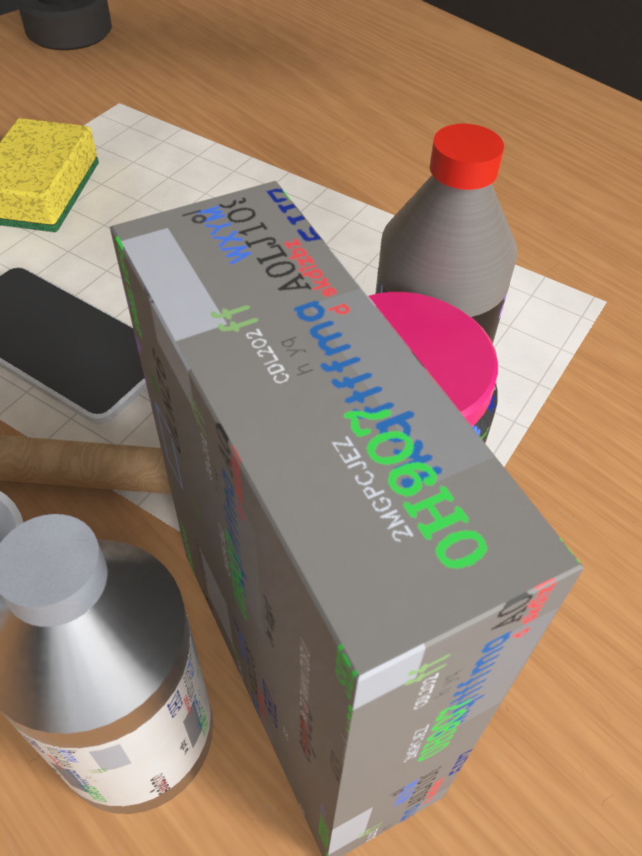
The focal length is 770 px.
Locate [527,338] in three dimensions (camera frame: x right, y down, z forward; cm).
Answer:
(13.6, -5.8, 50.7)

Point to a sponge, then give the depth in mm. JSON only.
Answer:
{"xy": [43, 172], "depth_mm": 554}

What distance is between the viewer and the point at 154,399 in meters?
0.29

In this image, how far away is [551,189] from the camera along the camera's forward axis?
611 mm

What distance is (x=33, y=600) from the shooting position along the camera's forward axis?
0.702ft

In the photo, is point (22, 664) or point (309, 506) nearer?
point (309, 506)

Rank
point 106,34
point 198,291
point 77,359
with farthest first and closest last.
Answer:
point 106,34 > point 77,359 > point 198,291

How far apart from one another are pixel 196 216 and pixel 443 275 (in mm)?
143

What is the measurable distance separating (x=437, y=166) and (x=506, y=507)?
20.0 centimetres

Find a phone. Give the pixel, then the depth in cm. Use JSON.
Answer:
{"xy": [68, 347], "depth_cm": 48.1}

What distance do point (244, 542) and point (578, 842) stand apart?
220 millimetres

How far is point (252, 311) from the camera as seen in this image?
0.21 m

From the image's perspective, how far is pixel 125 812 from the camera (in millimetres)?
325

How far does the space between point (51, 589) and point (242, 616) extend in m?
0.08

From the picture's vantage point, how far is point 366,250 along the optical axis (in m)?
0.56

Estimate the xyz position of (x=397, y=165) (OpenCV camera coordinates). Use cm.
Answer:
(6.2, -21.2, 62.6)

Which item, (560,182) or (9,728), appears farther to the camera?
(560,182)

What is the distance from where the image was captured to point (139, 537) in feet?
1.34

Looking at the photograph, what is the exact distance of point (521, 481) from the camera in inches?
17.22
